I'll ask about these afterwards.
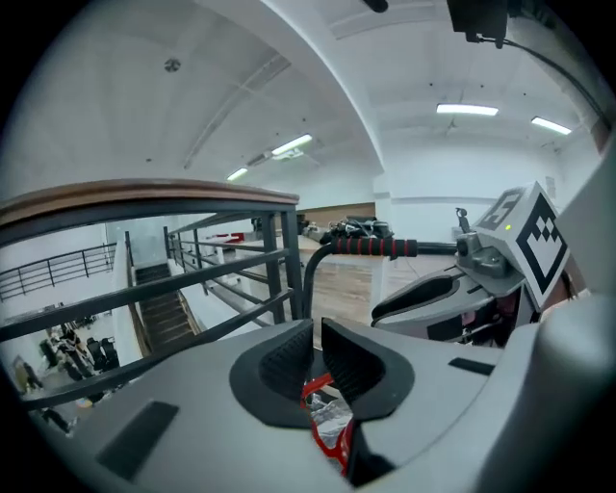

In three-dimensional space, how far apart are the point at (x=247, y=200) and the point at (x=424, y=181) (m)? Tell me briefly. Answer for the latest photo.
roughly 4.13 metres

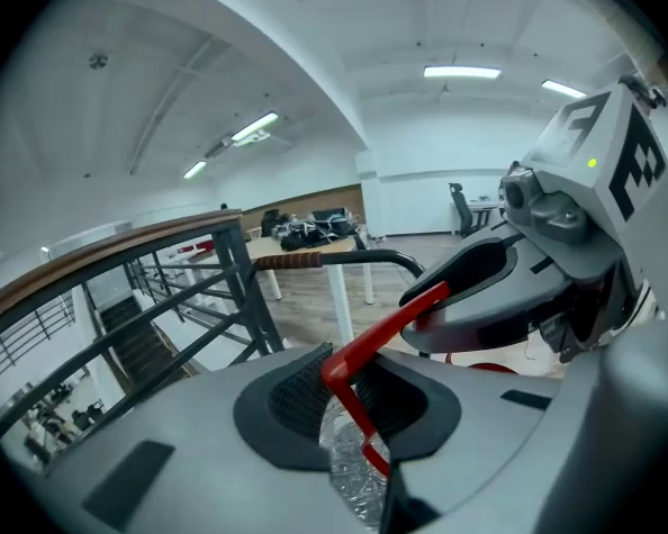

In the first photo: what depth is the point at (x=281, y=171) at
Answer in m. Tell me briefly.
Looks like 5.25 metres.

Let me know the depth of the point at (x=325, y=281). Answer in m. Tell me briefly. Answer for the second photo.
I'd estimate 2.30 metres.

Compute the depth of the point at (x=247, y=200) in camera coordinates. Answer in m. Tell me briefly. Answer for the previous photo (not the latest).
Looks like 0.40 metres.

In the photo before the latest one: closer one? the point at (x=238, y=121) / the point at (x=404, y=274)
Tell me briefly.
Looks like the point at (x=404, y=274).

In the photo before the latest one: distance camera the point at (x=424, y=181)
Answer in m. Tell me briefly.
About 2.92 metres from the camera.

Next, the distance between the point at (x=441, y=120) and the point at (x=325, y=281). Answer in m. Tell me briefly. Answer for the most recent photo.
roughly 4.02 metres

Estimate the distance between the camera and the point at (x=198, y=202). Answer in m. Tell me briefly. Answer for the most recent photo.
Maybe 4.80 metres.

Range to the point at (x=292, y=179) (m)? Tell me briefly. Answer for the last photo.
I'd estimate 4.32 metres.

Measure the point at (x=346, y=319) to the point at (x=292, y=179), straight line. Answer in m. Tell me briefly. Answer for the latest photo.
approx 4.55 metres

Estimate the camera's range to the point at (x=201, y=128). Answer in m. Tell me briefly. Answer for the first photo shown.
It's roughly 2.50 metres from the lens.

